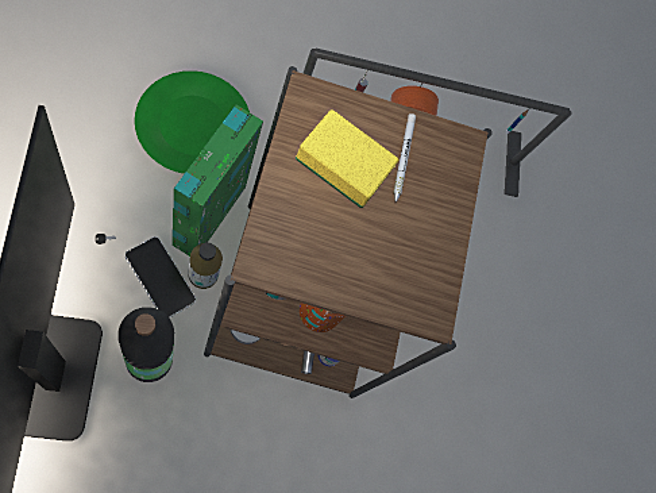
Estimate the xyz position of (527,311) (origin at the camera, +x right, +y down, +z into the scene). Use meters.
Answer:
(0.419, 0.136, 1.557)

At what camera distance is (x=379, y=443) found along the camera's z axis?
4.607 feet

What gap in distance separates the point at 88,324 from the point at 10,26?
0.675m

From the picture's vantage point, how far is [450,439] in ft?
4.710

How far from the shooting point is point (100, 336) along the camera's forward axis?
4.412 ft

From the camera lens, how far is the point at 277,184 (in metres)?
0.953

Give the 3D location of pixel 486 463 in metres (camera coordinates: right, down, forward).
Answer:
(0.307, 0.421, 1.436)

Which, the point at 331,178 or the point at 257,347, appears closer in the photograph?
the point at 331,178

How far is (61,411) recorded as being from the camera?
1.291m

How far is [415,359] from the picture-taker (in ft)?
3.440

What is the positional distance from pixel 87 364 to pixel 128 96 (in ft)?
1.861

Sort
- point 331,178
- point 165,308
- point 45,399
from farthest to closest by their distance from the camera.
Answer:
point 165,308 > point 45,399 > point 331,178

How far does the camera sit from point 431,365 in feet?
4.838

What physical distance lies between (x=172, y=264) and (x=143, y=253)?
0.194ft

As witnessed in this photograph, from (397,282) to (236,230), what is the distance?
604 millimetres

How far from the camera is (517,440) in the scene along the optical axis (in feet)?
4.802

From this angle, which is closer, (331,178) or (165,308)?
(331,178)
